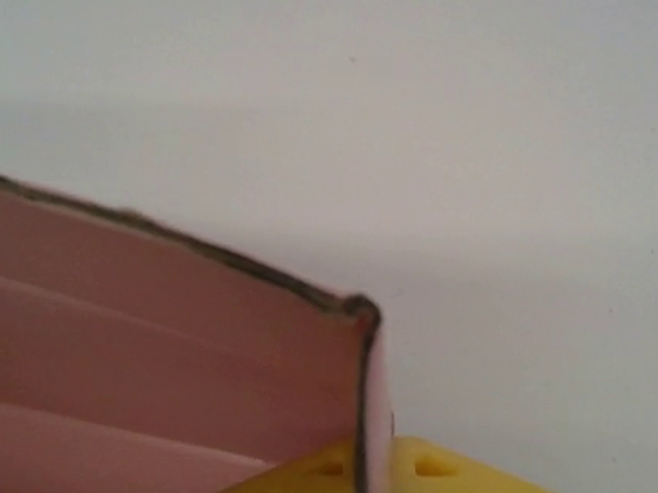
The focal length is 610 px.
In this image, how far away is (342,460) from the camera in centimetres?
8.3

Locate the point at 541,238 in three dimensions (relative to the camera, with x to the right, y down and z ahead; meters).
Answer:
(0.085, -0.003, 0.240)

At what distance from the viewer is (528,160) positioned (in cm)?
27.0

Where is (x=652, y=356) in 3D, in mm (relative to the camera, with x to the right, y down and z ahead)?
(111, 38, 203)

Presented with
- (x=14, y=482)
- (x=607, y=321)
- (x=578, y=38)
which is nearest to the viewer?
(x=14, y=482)

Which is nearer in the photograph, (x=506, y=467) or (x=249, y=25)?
(x=506, y=467)

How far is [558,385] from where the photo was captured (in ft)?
0.651

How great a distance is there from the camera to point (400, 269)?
23.4cm

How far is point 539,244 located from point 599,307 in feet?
0.113

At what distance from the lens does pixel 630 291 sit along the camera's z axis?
22.1cm

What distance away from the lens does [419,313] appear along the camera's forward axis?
0.221 metres

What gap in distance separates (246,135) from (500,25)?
167 mm

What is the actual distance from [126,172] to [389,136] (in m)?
0.120

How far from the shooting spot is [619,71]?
1.022 ft

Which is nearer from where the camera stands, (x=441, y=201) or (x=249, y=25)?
(x=441, y=201)

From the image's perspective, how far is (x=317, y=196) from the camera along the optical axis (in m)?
0.262

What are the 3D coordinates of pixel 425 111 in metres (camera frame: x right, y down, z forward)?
(0.048, -0.066, 0.297)

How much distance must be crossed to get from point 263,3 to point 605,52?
0.203 meters

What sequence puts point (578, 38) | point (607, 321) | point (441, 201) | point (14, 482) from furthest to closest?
point (578, 38), point (441, 201), point (607, 321), point (14, 482)

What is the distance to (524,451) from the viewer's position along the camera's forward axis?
0.608ft

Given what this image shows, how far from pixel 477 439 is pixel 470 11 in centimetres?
26.5
